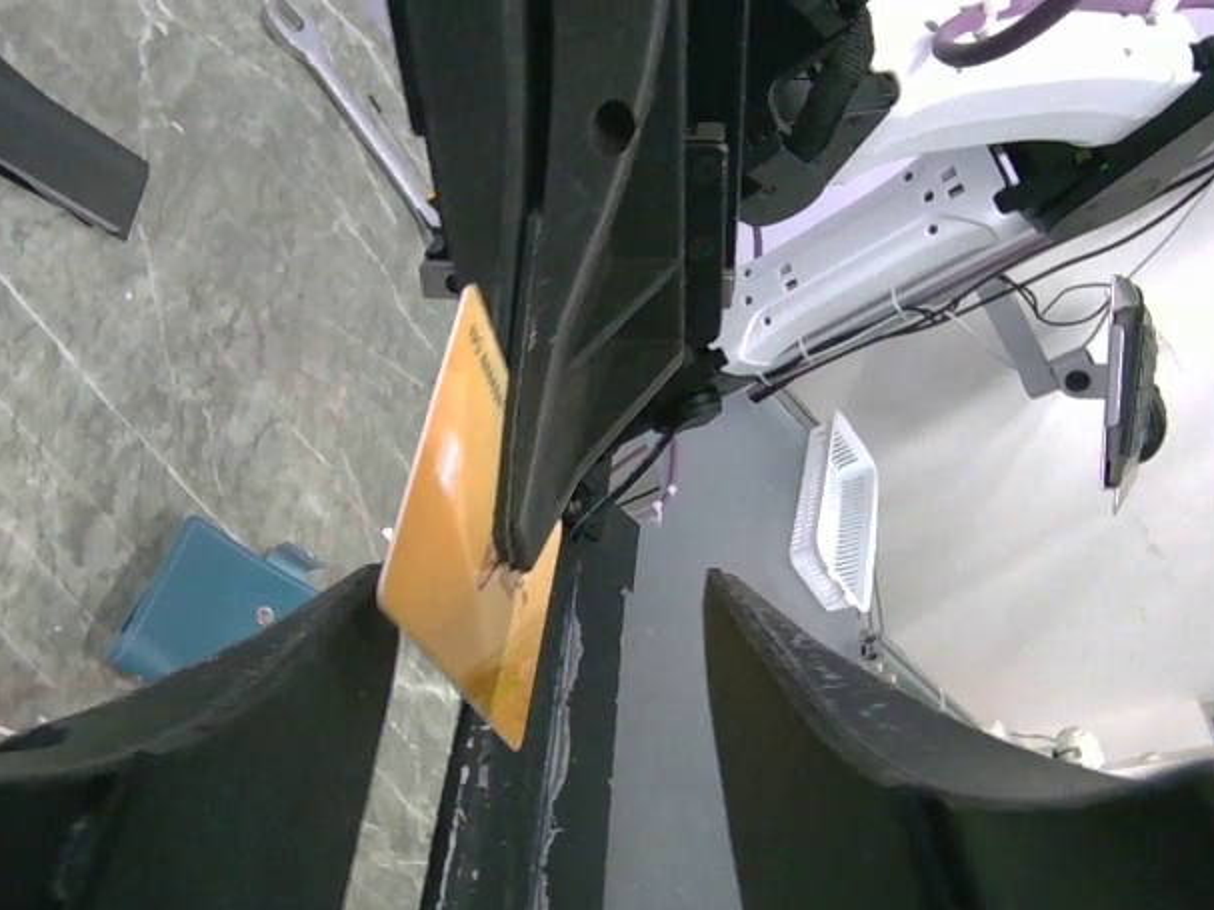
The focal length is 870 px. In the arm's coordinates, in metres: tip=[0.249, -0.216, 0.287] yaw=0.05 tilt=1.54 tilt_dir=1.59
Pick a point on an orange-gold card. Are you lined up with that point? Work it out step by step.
Orange-gold card: pixel (459, 601)
Going straight down, the gripper lands at: (509, 605)
Gap right in the image ≈ -0.017 m
Gap up in the image ≈ -0.009 m
Image right, in the arm's axes = (cos(yaw), sin(yaw)) = (cos(0.05), sin(0.05)) = (0.999, 0.050)
Image up, in the arm's axes = (-sin(yaw), cos(yaw)) = (-0.050, 0.999)
Move = gap right × image right + gap up × image up = -0.017 × (0.999, 0.050) + (-0.009) × (-0.050, 0.999) = (-0.017, -0.010) m
Target = tip + move = (0.249, -0.216) + (-0.017, -0.010) = (0.232, -0.226) m
Length of the move = √((-0.017)² + (-0.010)²) = 0.01972 m
Lined up (within 0.02 m)? 0.01972 < 0.02, so yes
